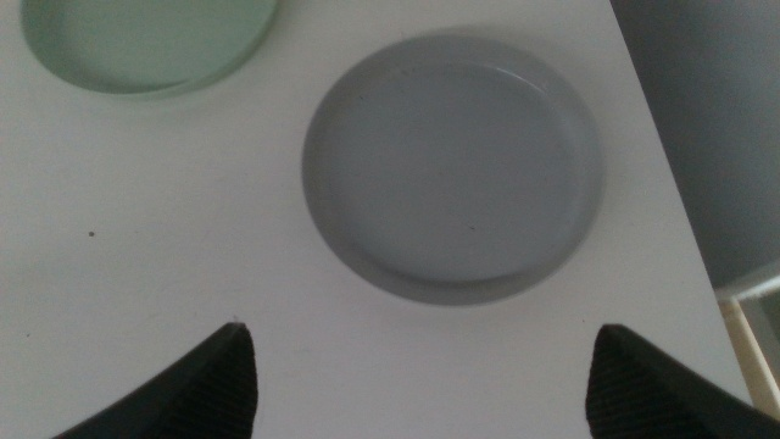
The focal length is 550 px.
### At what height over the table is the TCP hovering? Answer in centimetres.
21.3 cm

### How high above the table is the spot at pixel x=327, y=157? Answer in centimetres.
0.0 cm

